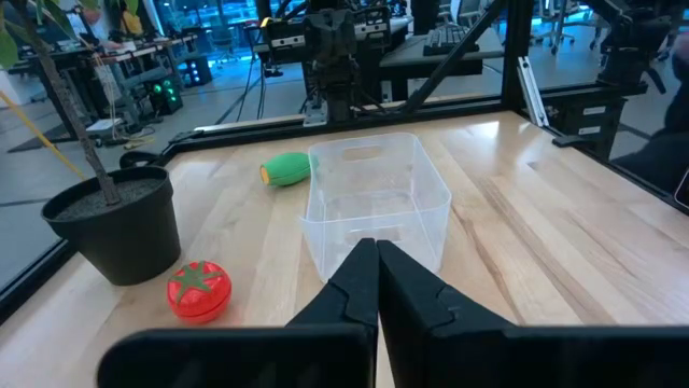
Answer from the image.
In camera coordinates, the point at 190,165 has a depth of 674 millimetres.
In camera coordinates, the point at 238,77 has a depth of 5177 millimetres.
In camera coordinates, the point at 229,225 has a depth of 466 millimetres.
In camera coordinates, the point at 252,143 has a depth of 738 millimetres.
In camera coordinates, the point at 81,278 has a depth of 401 millimetres.
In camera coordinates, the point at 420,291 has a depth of 72 millimetres.
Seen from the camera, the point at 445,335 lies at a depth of 55 millimetres.
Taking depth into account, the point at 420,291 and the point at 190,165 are 687 millimetres apart.
